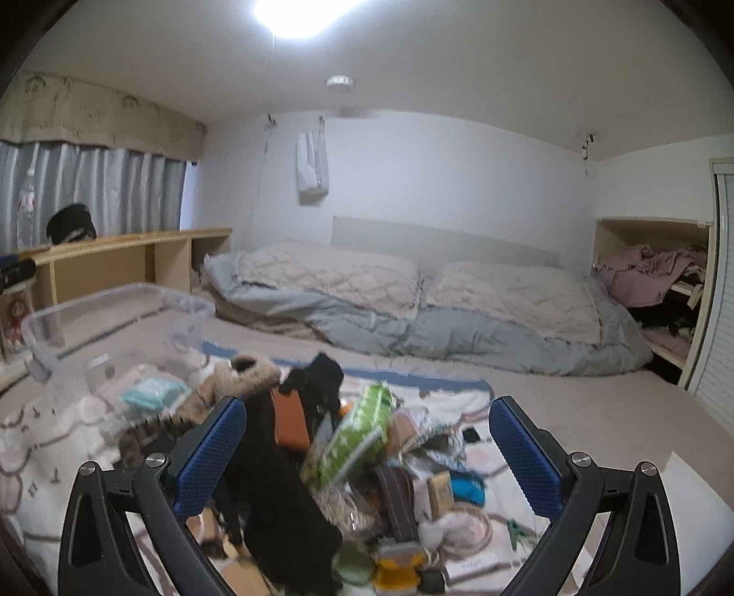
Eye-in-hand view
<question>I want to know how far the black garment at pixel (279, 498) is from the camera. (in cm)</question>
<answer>22.3 cm</answer>
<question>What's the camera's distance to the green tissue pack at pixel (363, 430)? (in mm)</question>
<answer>319 mm</answer>
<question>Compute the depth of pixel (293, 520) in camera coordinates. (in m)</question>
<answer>0.202 m</answer>
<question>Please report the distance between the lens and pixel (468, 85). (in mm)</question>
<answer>830 mm</answer>
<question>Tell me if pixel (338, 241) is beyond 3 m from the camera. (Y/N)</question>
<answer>N</answer>
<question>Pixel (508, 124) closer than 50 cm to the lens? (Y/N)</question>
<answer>N</answer>
